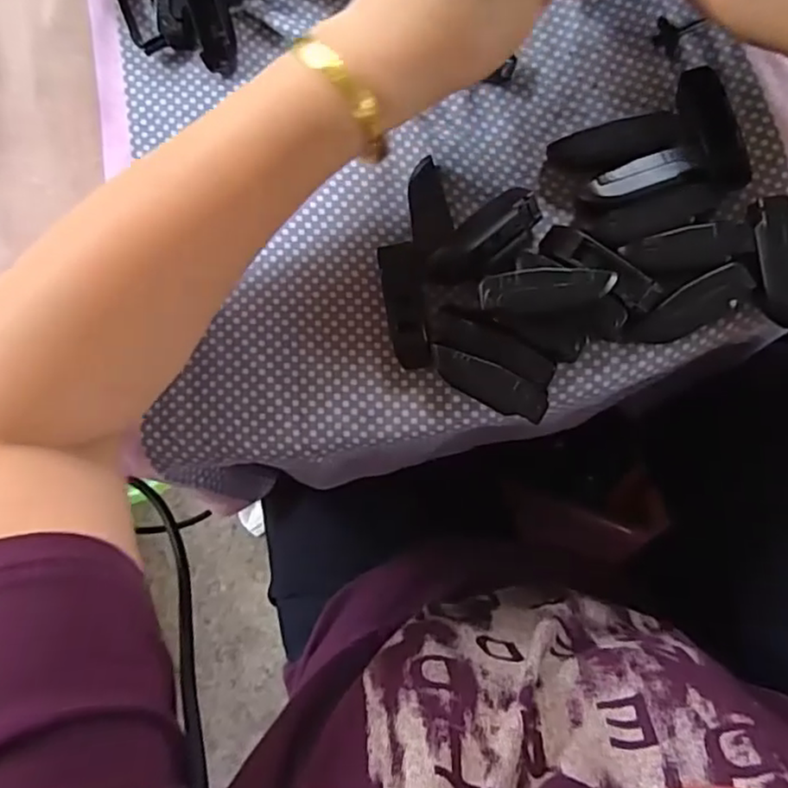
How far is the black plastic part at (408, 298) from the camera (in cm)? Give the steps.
Endpoints: (397, 243), (415, 370)
Real span ≈ 5.8 cm
Apparent span = √((415 − 397)² + (370 − 243)²) = 128 px
Focal length ≈ 650 px
Distance = focal length × real span ÷ apparent span = 650 × 5.8 ÷ 128 = 29.5 cm
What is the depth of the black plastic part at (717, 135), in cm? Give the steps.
Endpoints: (693, 67), (731, 190)
Real span ≈ 5.7 cm
Apparent span = √((731 − 693)² + (190 − 67)²) = 129 px
Distance = focal length × real span ÷ apparent span = 650 × 5.7 ÷ 129 = 28.7 cm
